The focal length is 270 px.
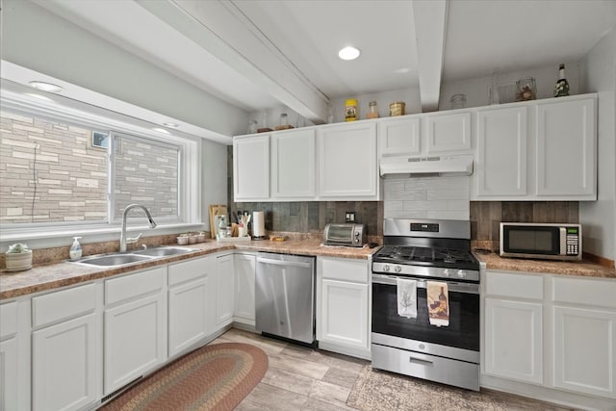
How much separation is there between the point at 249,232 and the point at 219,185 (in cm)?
74

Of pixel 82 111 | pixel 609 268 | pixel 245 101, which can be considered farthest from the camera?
pixel 245 101

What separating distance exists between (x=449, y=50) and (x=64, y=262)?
3246 millimetres

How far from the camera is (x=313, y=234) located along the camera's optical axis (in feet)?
10.4

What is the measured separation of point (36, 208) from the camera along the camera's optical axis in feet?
6.62

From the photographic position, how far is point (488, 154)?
2246mm

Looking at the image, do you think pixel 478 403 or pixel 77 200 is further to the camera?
pixel 77 200

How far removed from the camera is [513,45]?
203cm

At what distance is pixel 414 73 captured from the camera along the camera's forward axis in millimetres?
2469

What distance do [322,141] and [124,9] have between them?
1779mm

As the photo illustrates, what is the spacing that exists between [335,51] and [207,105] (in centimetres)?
151

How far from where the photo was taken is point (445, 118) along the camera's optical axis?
236 centimetres

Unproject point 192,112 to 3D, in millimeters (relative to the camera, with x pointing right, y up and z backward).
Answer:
(-1149, 933, -2744)

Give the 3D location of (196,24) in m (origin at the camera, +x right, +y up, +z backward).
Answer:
(-0.59, 0.96, -1.45)

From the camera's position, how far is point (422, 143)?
2445mm

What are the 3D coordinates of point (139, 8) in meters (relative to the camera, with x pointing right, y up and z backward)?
(-1.01, 1.18, -1.64)

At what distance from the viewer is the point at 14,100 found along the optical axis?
188 centimetres

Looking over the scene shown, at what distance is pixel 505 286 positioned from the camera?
192cm

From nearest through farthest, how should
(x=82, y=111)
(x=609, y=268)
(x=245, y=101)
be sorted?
(x=609, y=268) < (x=82, y=111) < (x=245, y=101)

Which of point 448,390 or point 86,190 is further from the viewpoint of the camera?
point 86,190

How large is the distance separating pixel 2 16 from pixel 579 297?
380 centimetres

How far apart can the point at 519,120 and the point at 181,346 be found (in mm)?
3252
